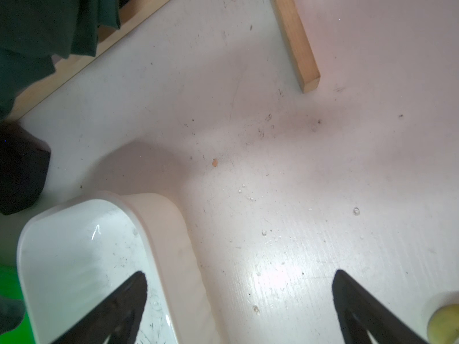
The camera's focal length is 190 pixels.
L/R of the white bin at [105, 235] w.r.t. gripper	Left
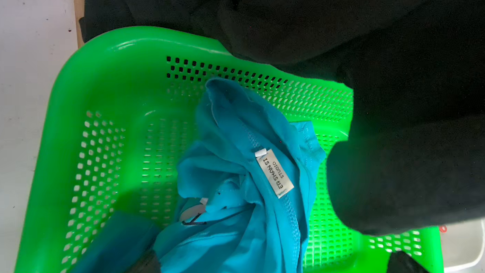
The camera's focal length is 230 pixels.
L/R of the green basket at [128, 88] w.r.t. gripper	Left
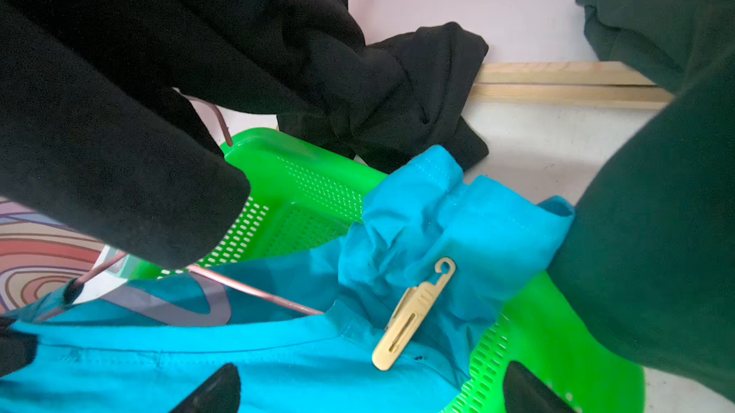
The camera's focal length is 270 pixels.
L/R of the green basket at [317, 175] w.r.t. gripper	Left
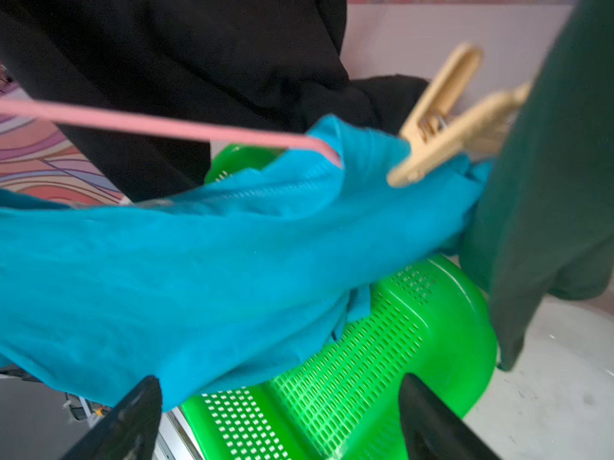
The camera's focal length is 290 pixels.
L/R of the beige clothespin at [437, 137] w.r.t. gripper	Right
